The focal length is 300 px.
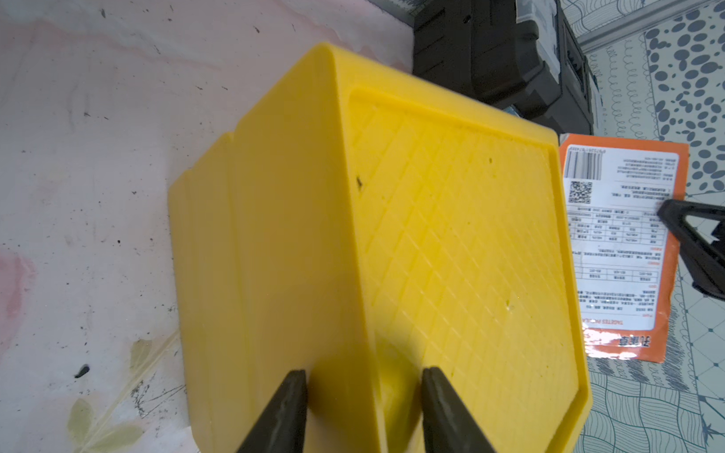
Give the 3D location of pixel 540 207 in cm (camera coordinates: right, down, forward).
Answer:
(10.6, -1.1, 17.5)

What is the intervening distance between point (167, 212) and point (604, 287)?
393 millimetres

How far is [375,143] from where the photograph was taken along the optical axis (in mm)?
90

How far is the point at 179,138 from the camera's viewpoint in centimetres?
24.6

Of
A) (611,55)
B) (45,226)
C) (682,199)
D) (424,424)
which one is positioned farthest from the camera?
(611,55)

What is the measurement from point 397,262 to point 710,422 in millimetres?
835

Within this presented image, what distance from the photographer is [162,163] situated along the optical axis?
0.777 ft

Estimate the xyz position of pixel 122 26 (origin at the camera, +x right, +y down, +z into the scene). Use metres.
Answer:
(-0.185, -0.144, 0.227)

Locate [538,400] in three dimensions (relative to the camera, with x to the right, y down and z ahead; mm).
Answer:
(91, 84, 155)

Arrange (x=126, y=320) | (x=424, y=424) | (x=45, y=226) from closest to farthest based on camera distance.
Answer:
(x=424, y=424) → (x=45, y=226) → (x=126, y=320)

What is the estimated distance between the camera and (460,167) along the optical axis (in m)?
0.122

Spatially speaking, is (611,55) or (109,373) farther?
(611,55)

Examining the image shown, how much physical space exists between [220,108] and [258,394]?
237 millimetres

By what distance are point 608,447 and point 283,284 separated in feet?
2.986

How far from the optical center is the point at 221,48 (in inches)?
10.81

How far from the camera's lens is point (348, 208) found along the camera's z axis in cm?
7.7

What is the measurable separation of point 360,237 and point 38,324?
0.236m

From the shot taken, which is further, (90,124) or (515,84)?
(515,84)

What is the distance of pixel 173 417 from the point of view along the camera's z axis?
229 millimetres

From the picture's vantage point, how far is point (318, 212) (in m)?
0.084

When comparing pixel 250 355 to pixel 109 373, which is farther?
pixel 109 373

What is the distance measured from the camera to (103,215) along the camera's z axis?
211 millimetres

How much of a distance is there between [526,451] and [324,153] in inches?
6.31
